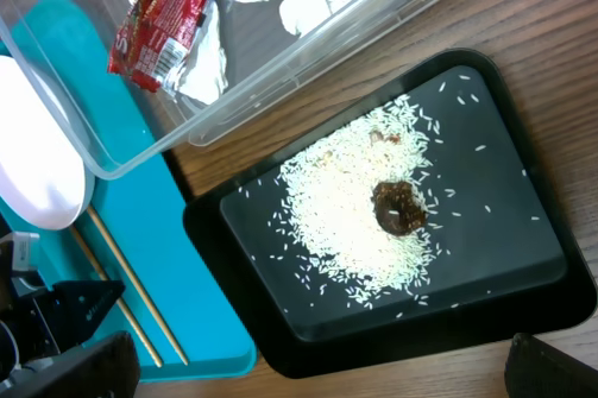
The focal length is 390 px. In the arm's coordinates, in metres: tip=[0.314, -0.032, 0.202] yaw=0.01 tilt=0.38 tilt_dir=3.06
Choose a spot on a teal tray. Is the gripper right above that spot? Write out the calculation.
Teal tray: at (137, 201)
Where the gripper would land: (428, 157)
Gap right in the image ≈ -0.294 m
Gap up in the image ≈ -0.078 m
Image right, in the arm's axes = (cos(yaw), sin(yaw)) = (cos(0.01), sin(0.01)) = (1.000, 0.010)
Image up, in the arm's axes = (-sin(yaw), cos(yaw)) = (-0.010, 1.000)
Move = gap right × image right + gap up × image up = -0.294 × (1.000, 0.010) + (-0.078) × (-0.010, 1.000) = (-0.293, -0.081) m
Goal = tip + move = (0.314, -0.032) + (-0.293, -0.081) = (0.021, -0.113) m
Distance to move = √((-0.293)² + (-0.081)²) = 0.304 m
Lined up (within 0.02 m)? 0.304 ≥ 0.02, so no
